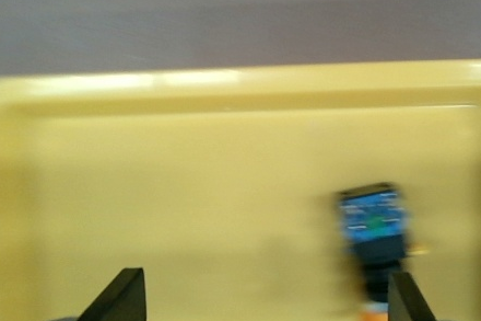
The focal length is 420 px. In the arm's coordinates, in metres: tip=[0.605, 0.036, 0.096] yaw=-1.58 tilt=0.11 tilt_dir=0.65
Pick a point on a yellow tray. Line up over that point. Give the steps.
Yellow tray: pixel (198, 178)
Spot straight below the gripper: (291, 221)
Gap right in the picture ≈ -0.057 m
Gap up in the picture ≈ 0.027 m
Picture right, in the arm's axes = (cos(yaw), sin(yaw)) = (cos(-1.58), sin(-1.58)) = (-0.009, -1.000)
Picture up, in the arm's axes = (-sin(yaw), cos(yaw)) = (1.000, -0.009)
Move = gap right × picture right + gap up × picture up = -0.057 × (-0.009, -1.000) + 0.027 × (1.000, -0.009) = (0.028, 0.057) m
Goal = tip + move = (0.605, 0.036) + (0.028, 0.057) = (0.633, 0.093) m
Distance to move = √(0.028² + 0.057²) = 0.064 m
Already lined up (within 0.02 m)? 0.064 ≥ 0.02, so no
